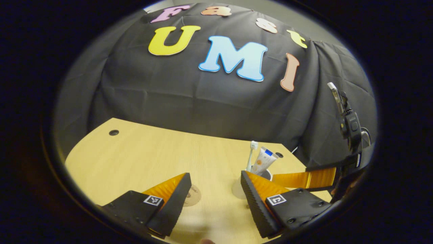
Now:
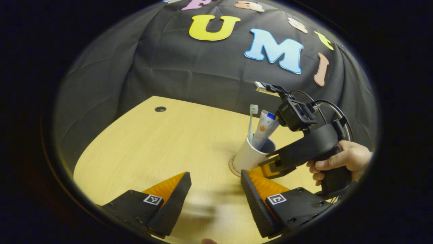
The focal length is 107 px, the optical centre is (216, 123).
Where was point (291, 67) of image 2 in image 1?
[251, 75]
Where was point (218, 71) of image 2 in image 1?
[170, 89]
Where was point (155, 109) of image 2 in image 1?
[110, 132]
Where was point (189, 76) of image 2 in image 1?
[144, 95]
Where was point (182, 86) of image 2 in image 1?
[138, 106]
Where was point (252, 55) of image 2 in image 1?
[207, 67]
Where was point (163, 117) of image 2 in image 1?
[116, 141]
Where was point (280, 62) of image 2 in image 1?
[239, 71]
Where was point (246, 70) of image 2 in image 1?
[200, 85]
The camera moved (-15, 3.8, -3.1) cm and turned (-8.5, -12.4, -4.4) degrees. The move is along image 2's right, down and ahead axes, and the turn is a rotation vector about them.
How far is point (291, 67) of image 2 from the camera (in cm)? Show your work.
Same point in image 1: (251, 75)
Lens distortion: too large to triangulate
Estimated depth ≈ 52.5 cm
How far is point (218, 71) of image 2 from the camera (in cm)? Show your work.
Same point in image 1: (170, 89)
Lens distortion: too large to triangulate
Estimated depth ≈ 65.8 cm
